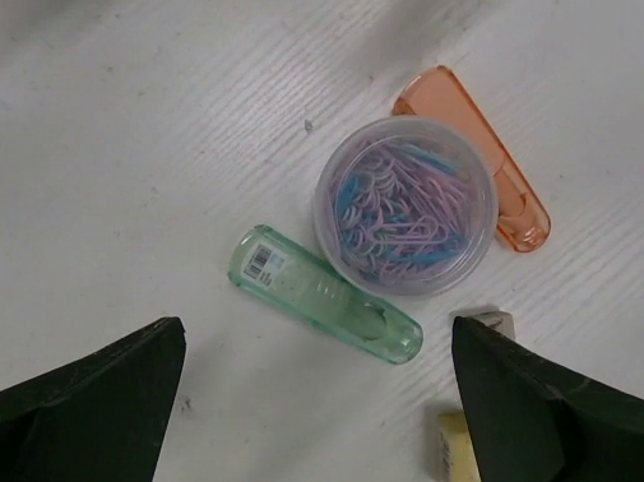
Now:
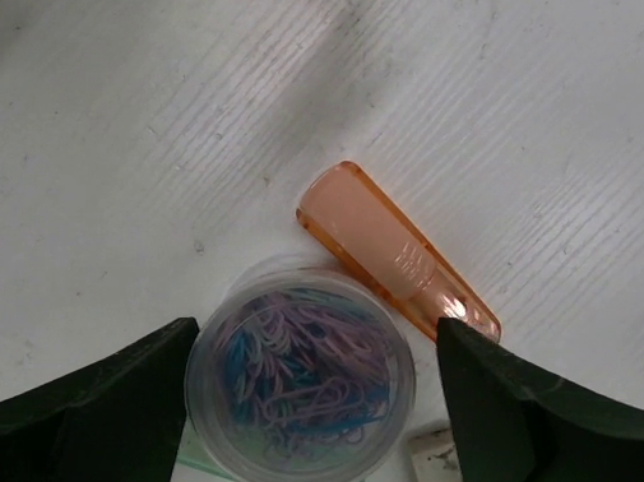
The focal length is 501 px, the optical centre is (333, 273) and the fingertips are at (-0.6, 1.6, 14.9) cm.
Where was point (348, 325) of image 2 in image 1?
[443, 176]
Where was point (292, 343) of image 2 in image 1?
[395, 187]
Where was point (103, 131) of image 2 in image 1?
[244, 21]
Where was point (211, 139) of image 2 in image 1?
[330, 39]
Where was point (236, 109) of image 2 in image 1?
[354, 16]
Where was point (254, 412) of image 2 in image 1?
[358, 236]
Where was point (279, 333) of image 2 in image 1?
[386, 174]
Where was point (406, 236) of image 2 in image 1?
[484, 134]
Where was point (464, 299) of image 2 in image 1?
[524, 195]
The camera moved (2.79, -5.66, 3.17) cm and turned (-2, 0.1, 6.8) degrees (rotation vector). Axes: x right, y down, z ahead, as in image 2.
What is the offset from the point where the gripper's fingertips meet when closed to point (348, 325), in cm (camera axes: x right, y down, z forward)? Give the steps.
Match in image 1: (443, 176)
Lens distortion: small
Without the rotation = (443, 176) rotated by (2, -0.1, -6.8) degrees = (430, 145)
Parallax in y = 145 - 325 = -180 px
Pixels from centre = 145 - 273 = -128 px
Depth = (focal length * move down - pixels from centre * move ahead) / parallax = (501 * (-5.66) - (-128) * 3.17) / (-180) = (-2835.66 - (-405.76)) / (-180) = -2429.9 / (-180) = 13.5 cm
Right of the camera = (x - centre x) * depth / focal length = (348 - 333) * 13.5 / 501 = 0.4 cm
Down from the camera = (y - centre y) * depth / focal length = (325 - 273) * 13.5 / 501 = 1.4 cm
From the fingertips = (right, down, depth) - fingertips = (0.4, 1.4, 13.5) - (-0.6, 1.6, 14.9) = (1.0, -0.2, -1.4) cm
Between the fingers? maybe
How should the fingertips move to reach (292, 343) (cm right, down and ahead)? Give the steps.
Match in image 1: (395, 187)
Lens distortion: small
Without the rotation = (395, 187) rotated by (2, -0.1, -6.8) degrees = (383, 162)
Parallax in y = 162 - 343 = -181 px
Pixels from centre = 162 - 273 = -111 px
Depth = (focal length * move down - pixels from centre * move ahead) / parallax = (501 * (-5.66) - (-111) * 3.17) / (-181) = (-2835.66 - (-351.87)) / (-181) = -2483.79 / (-181) = 13.7 cm
Right of the camera = (x - centre x) * depth / focal length = (292 - 333) * 13.7 / 501 = -1.1 cm
Down from the camera = (y - centre y) * depth / focal length = (343 - 273) * 13.7 / 501 = 1.9 cm
From the fingertips = (right, down, depth) - fingertips = (-1.1, 1.9, 13.7) - (-0.6, 1.6, 14.9) = (-0.5, 0.3, -1.2) cm
Between the fingers? yes
